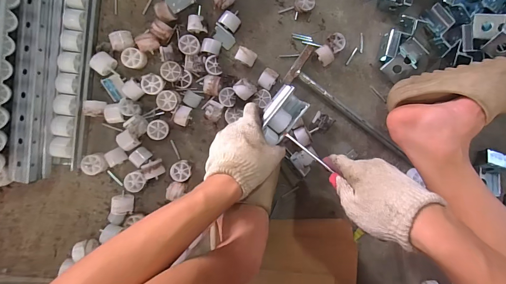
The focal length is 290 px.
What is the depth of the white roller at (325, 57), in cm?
53.3
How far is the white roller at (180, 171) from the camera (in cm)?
52.2
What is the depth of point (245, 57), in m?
0.510
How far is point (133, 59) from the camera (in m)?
0.498
